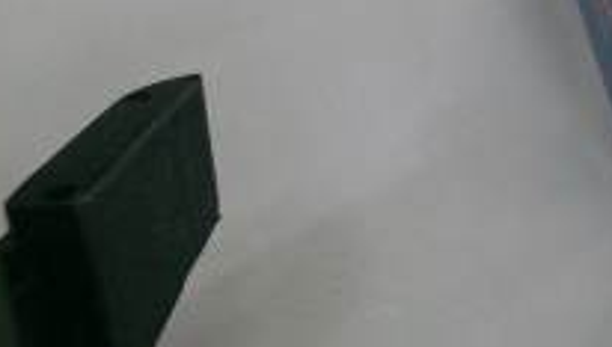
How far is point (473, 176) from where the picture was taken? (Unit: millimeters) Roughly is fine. ~159 mm
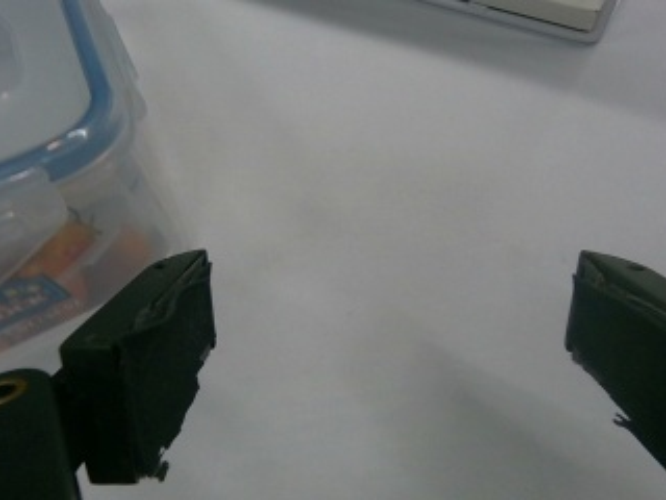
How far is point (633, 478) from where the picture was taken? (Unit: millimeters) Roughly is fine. ~118 mm
